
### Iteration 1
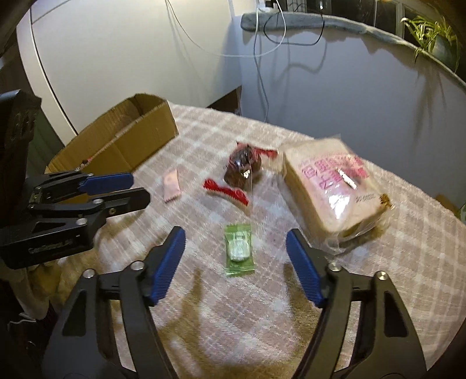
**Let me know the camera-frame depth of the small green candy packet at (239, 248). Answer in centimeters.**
15.1cm, roughly.

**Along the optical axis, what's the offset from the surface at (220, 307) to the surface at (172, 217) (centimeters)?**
It's 6.1cm deeper.


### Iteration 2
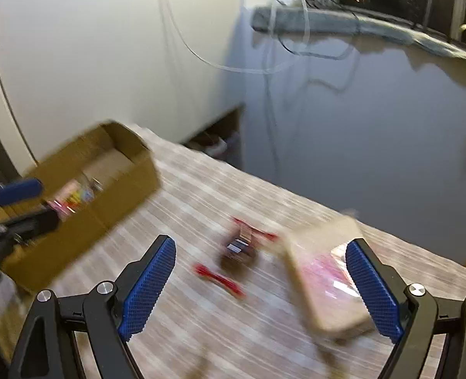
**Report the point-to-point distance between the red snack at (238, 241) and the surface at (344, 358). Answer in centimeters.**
They're about 14.8cm apart.

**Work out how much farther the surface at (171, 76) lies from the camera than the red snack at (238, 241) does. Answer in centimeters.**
28.0cm behind.

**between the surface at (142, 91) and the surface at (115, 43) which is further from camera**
The farther one is the surface at (142, 91).


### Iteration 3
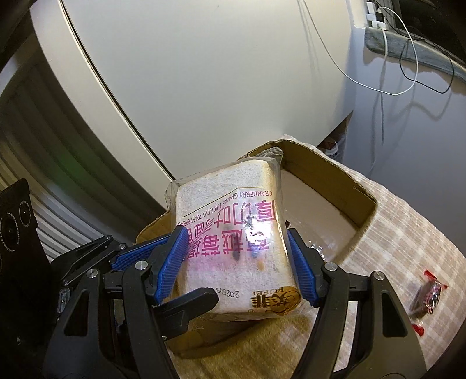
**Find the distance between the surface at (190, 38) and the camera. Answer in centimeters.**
The camera is 15.9cm from the surface at (190, 38).

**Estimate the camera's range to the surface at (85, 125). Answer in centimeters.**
13.8cm, roughly.

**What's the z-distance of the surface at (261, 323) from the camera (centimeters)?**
Approximately 15.2cm.

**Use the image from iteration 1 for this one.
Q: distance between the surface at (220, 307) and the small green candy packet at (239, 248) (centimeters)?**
Best guess: 5.6cm.

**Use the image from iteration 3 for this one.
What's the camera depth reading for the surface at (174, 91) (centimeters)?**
About 19.1cm.

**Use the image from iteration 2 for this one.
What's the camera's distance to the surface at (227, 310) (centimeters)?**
Roughly 20.0cm from the viewpoint.

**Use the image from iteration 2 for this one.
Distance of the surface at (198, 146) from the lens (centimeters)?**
I'd say 78.7cm.

